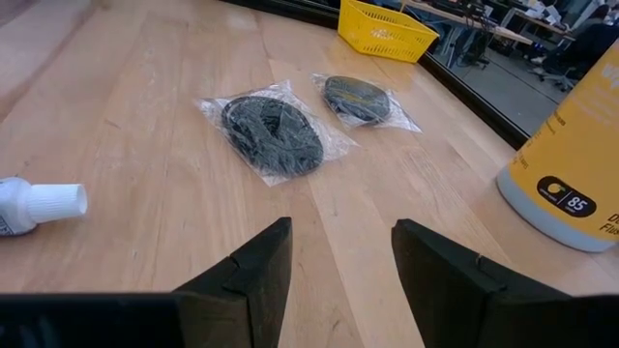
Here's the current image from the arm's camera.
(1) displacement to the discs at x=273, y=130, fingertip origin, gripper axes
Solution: Left by 0.042 m, up by 0.001 m and forward by 0.155 m.
